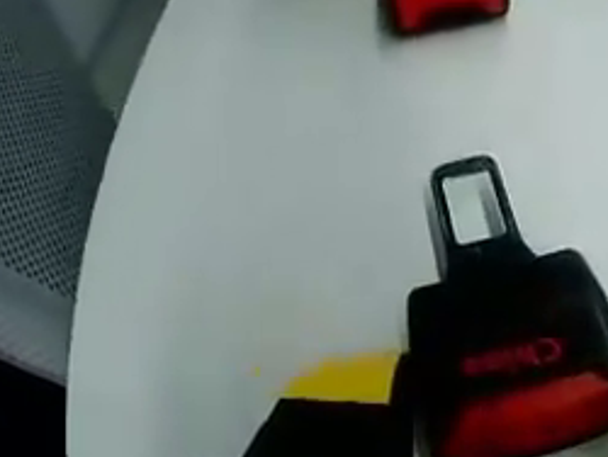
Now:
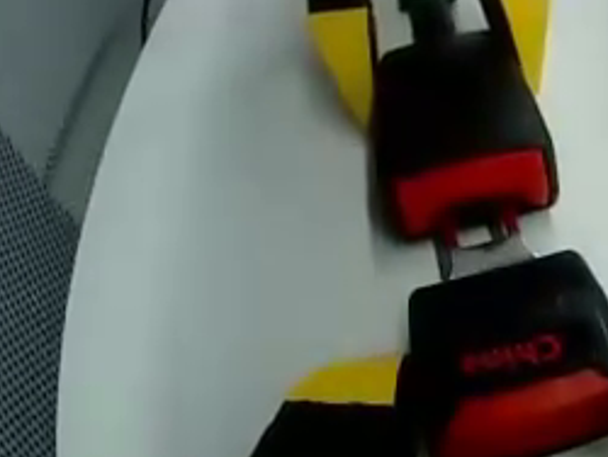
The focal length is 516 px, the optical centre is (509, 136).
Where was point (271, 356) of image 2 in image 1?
[291, 118]
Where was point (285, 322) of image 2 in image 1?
[305, 96]
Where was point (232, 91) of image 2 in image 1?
out of view
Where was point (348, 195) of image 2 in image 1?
[360, 22]
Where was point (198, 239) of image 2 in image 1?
[241, 58]
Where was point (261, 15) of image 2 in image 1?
out of view
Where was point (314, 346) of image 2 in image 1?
[325, 108]
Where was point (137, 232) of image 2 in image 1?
[190, 61]
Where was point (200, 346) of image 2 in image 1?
[236, 120]
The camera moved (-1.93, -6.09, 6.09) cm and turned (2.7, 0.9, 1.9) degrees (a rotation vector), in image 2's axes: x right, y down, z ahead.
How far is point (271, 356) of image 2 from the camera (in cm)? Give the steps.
Match in image 1: (291, 118)
Lens distortion: too large to triangulate
Depth by eye: about 13.2 cm
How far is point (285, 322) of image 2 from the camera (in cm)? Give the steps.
Match in image 1: (305, 96)
Lens distortion: too large to triangulate
Depth by eye: about 14.0 cm
